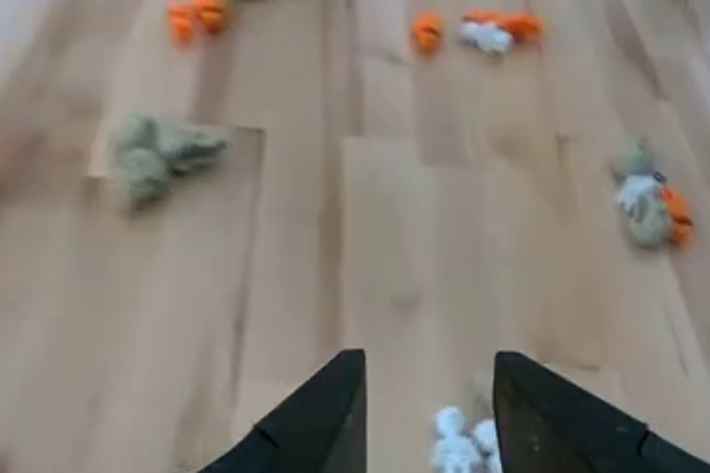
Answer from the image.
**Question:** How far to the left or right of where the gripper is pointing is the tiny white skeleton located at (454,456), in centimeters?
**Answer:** 2.0 centimeters right.

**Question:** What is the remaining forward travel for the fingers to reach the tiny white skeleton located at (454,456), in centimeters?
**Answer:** 11.0 centimeters.

